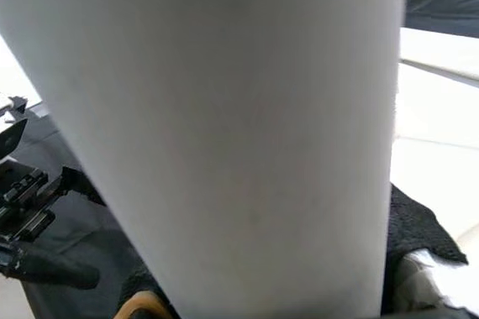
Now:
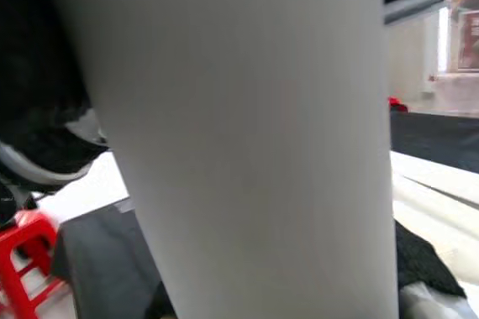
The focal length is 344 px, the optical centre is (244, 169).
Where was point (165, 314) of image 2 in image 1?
on the gripper
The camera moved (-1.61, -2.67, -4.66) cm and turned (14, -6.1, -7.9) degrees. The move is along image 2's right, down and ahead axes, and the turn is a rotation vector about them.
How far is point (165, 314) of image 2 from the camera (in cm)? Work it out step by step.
Match in image 1: it moves with the camera, so can't triangulate
Depth ≈ 6.9 cm
